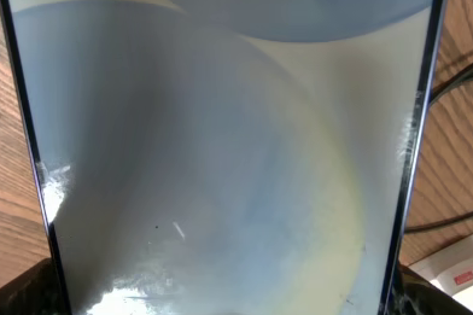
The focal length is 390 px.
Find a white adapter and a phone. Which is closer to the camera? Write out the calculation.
White adapter: at (462, 269), depth ≈ 36.8 cm
Phone: at (223, 46), depth ≈ 6.7 cm
Compare the depths: 6.7 < 36.8
Closer: phone
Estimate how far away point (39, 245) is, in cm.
29.4
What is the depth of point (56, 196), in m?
0.078
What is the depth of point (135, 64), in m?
0.069
